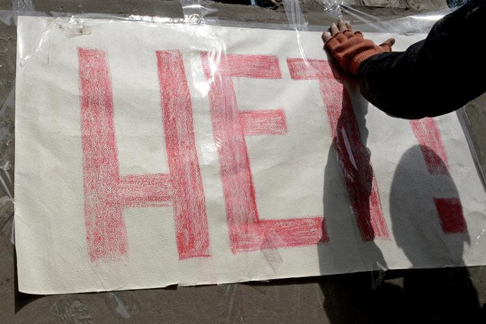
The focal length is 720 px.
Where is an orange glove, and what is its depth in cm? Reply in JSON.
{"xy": [354, 49], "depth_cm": 162.5}
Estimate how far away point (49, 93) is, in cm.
146.9
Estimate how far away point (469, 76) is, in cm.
130.4
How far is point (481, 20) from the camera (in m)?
1.272
